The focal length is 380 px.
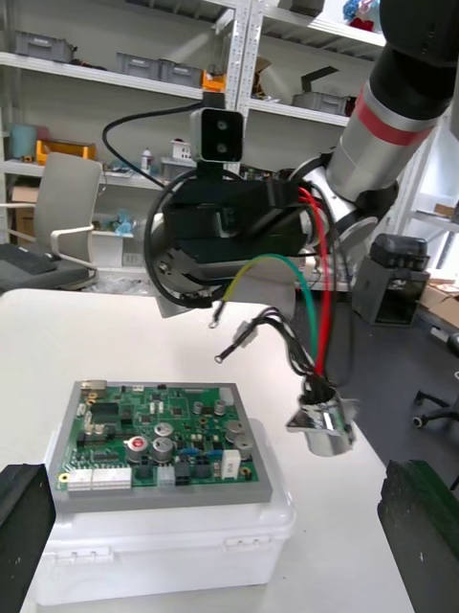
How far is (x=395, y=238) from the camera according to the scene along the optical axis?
9.206 feet

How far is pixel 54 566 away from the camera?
0.321 meters

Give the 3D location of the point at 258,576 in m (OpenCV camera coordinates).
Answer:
(0.033, 0.275, 0.377)

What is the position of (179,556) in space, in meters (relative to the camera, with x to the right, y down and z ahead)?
(-0.043, 0.232, 0.343)

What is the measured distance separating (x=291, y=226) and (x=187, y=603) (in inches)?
14.69

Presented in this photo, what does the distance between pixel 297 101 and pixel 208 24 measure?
0.738 m

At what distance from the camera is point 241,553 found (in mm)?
350

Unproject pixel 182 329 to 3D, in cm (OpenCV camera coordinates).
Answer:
(-10.5, 5.9, 89.5)

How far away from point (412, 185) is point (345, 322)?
1.183 m

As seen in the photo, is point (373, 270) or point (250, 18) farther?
point (373, 270)

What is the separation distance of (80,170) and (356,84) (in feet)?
6.892

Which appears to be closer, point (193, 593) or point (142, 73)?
point (193, 593)

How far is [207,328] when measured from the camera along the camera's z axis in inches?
36.56

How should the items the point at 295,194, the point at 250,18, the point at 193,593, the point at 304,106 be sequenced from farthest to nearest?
the point at 304,106 → the point at 250,18 → the point at 193,593 → the point at 295,194

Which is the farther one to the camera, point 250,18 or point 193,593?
point 250,18

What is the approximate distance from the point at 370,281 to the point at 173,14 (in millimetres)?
2233

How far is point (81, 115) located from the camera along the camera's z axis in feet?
8.046

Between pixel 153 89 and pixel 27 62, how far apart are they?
26.68 inches

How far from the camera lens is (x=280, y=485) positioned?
1.226 feet

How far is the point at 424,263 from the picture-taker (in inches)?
110.29

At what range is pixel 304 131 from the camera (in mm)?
2856

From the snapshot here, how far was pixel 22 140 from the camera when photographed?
2.262 meters

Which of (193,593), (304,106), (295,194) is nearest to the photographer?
(295,194)
